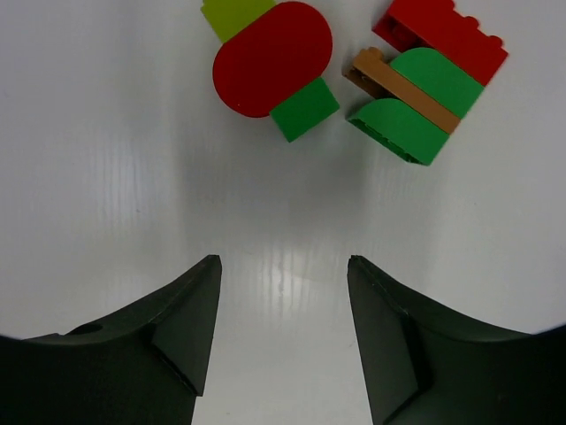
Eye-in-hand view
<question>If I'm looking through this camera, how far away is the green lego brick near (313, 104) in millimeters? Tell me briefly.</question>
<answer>The green lego brick near (313, 104) sits 175 millimetres from the camera.</answer>
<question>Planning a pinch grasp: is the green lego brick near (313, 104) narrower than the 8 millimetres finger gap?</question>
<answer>No</answer>
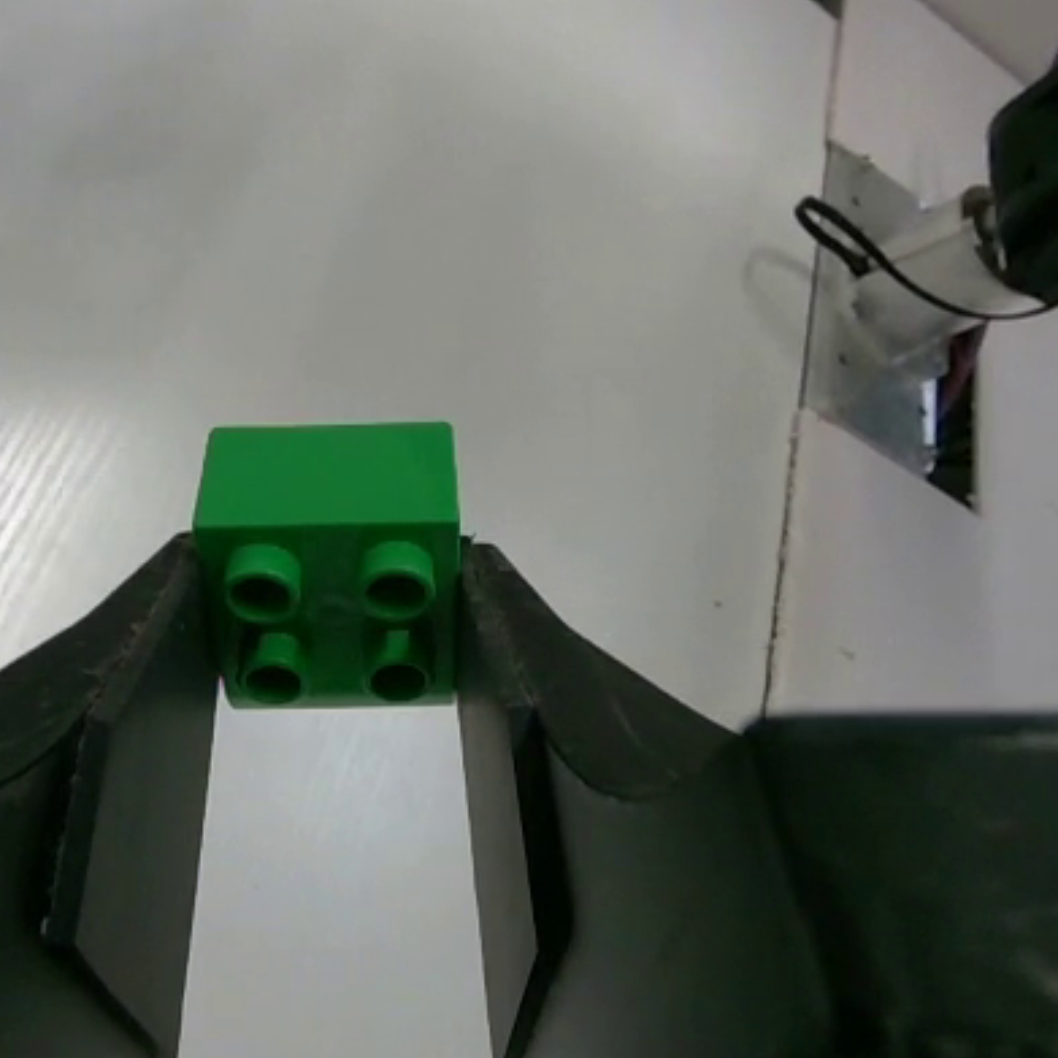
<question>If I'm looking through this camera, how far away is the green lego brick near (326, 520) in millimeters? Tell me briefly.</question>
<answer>The green lego brick near (326, 520) sits 124 millimetres from the camera.</answer>
